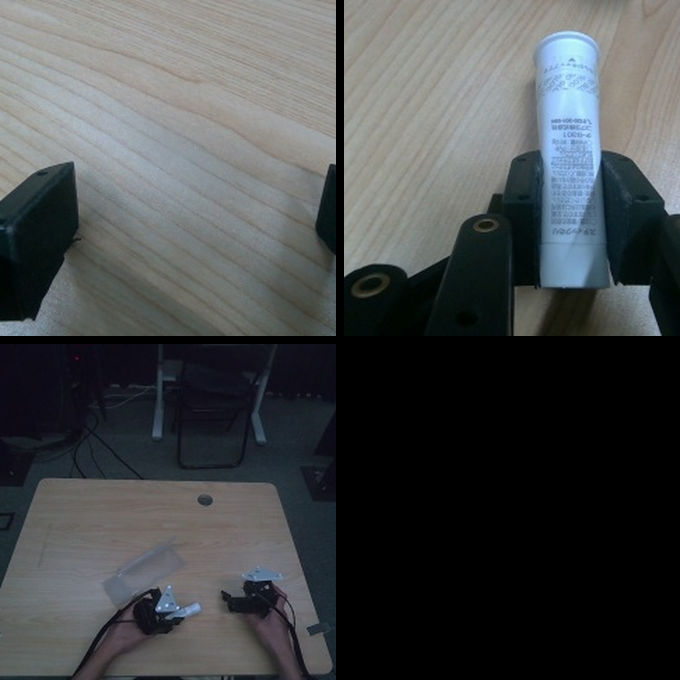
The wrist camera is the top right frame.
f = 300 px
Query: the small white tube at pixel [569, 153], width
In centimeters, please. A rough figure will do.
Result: about 2 centimeters
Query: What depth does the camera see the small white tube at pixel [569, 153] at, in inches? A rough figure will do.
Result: about 4 inches
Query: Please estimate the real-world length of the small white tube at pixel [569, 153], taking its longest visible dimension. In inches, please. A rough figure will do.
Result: about 3 inches
